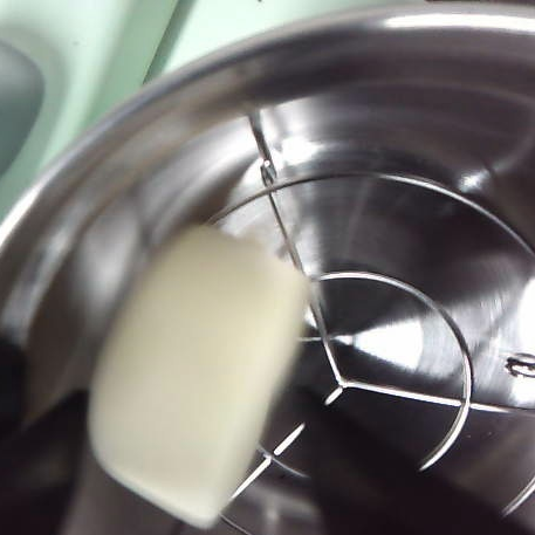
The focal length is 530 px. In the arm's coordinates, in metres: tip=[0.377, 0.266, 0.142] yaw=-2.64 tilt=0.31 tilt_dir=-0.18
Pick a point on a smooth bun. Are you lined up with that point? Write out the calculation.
Smooth bun: pixel (199, 368)
Going straight down, the gripper lands at: (193, 406)
Gap right in the picture ≈ 0.004 m
Gap up in the picture ≈ 0.016 m
Picture right, in the arm's axes = (cos(yaw), sin(yaw)) = (cos(-2.64), sin(-2.64)) = (-0.877, -0.481)
Picture up, in the arm's axes = (-sin(yaw), cos(yaw)) = (0.481, -0.877)
Move = gap right × picture right + gap up × picture up = 0.004 × (-0.877, -0.481) + 0.016 × (0.481, -0.877) = (0.004, -0.016) m
Goal = tip + move = (0.377, 0.266) + (0.004, -0.016) = (0.381, 0.250) m
Length of the move = √(0.004² + (-0.016)²) = 0.016 m
Lined up (within 0.02 m)? 0.016 < 0.02, so yes
